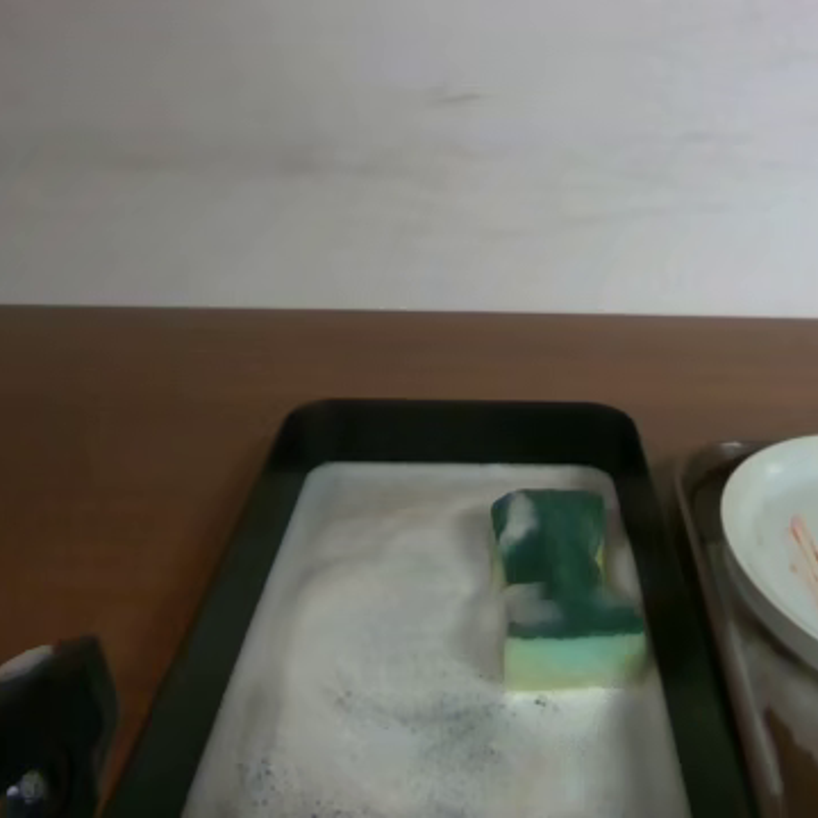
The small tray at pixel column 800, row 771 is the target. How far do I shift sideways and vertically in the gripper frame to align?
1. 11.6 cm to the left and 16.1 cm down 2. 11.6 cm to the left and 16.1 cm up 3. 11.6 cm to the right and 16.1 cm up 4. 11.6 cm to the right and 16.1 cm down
4
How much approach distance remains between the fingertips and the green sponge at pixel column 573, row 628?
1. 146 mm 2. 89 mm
1
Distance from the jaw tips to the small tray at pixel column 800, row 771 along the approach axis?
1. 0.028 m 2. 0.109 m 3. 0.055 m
2
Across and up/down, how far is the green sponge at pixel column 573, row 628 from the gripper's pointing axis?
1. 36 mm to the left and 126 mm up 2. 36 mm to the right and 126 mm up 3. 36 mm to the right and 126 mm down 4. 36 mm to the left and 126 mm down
3
